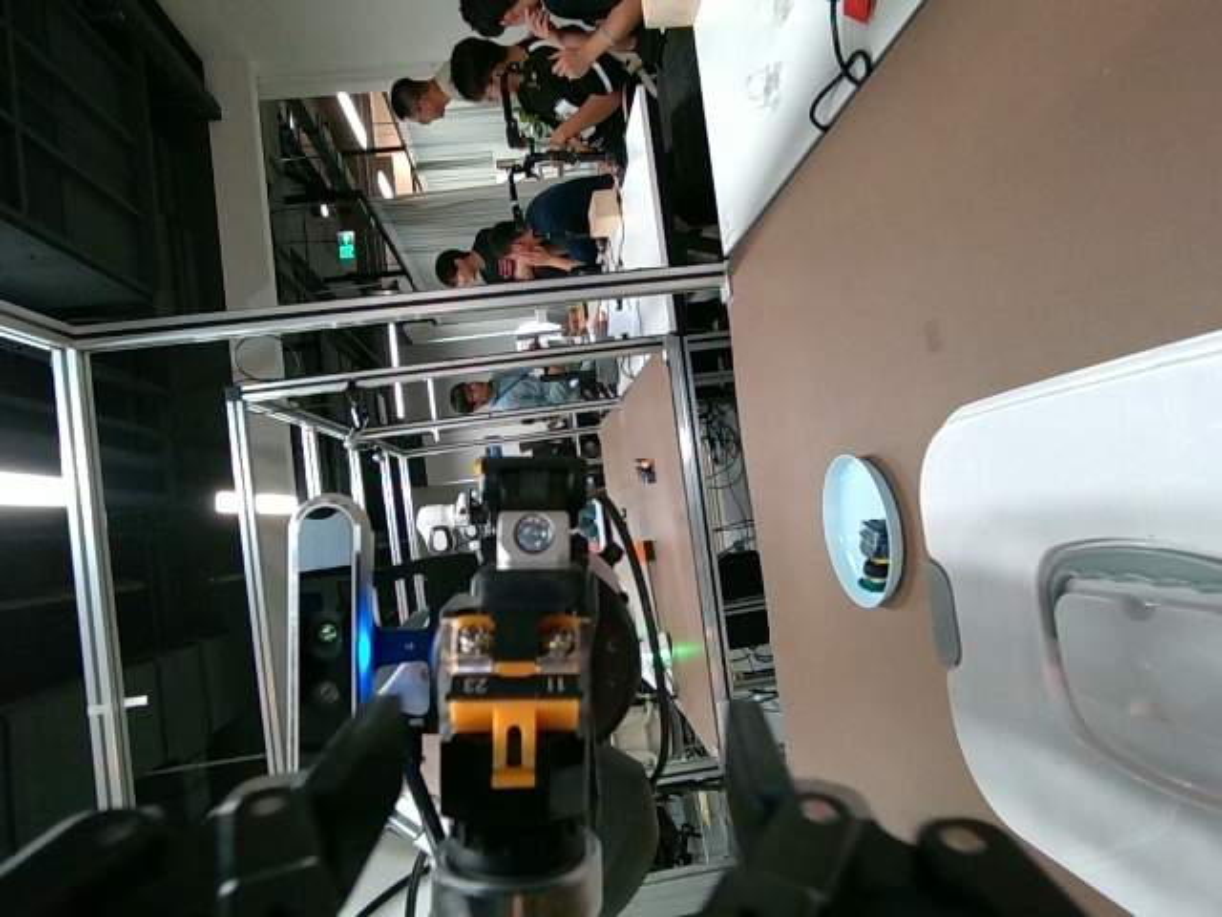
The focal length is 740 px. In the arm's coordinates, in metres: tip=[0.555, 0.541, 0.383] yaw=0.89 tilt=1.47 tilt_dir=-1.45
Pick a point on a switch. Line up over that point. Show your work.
Switch: at (512, 726)
Spot straight below the gripper: (567, 730)
Error right in the image ≈ -0.002 m
Error up in the image ≈ 0.002 m
Image right, in the arm's axes = (cos(yaw), sin(yaw)) = (cos(0.89), sin(0.89)) = (0.629, 0.777)
Image up, in the arm's axes = (-sin(yaw), cos(yaw)) = (-0.777, 0.629)
Move = error right × image right + error up × image up = -0.002 × (0.629, 0.777) + 0.002 × (-0.777, 0.629) = (-0.003, 0.000) m
Goal = tip + move = (0.555, 0.541) + (-0.003, 0.000) = (0.552, 0.541) m
Distance to move = √((-0.003)² + 0.000²) = 0.003 m
Already lined up (within 0.02 m)? 0.003 < 0.02, so yes
